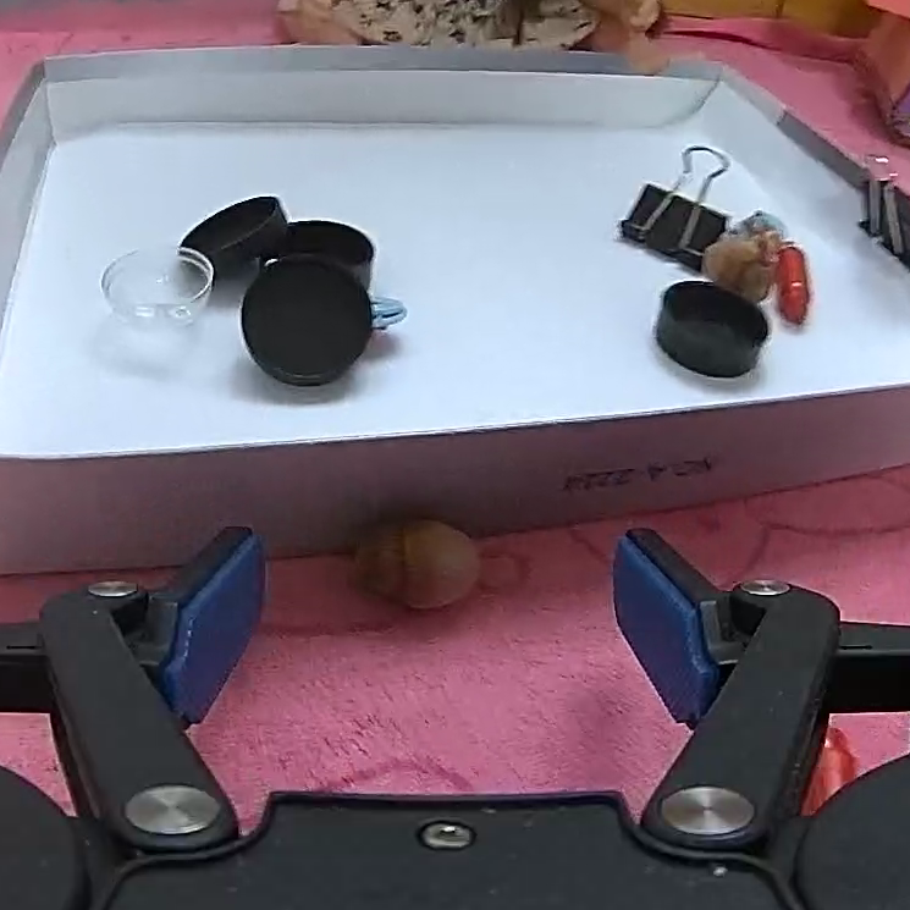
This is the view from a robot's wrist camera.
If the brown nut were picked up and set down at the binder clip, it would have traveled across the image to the right.
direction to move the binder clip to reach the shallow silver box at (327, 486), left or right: left
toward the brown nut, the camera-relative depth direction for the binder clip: closer
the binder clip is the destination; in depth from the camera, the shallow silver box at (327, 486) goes farther
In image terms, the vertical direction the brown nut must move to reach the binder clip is up.
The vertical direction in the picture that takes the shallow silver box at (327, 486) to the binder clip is up.
